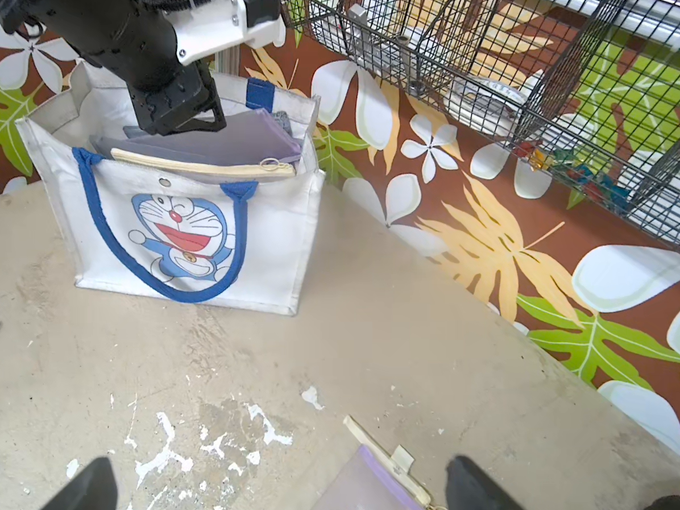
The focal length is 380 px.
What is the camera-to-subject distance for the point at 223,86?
487 mm

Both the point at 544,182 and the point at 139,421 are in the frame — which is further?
the point at 544,182

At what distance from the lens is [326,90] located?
709 mm

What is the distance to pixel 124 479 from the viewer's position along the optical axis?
368 mm

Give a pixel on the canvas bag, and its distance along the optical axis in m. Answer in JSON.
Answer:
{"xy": [268, 252], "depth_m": 0.466}

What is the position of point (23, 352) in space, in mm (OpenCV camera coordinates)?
(-391, 113, 414)

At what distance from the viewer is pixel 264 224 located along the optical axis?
429mm

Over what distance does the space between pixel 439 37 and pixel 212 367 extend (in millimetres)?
506

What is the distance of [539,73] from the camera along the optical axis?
0.50 m

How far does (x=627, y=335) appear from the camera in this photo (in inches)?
22.38

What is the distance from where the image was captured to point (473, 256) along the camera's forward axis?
662 mm

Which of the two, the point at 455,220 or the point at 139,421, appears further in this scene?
the point at 455,220

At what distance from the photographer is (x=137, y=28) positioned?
0.813 feet

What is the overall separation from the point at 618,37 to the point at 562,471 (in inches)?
17.89

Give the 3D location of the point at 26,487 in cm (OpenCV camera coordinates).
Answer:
(-31.8, 22.0, 33.8)

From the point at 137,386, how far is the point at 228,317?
0.470ft

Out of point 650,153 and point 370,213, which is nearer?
point 650,153

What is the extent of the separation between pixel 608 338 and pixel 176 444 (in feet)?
1.90
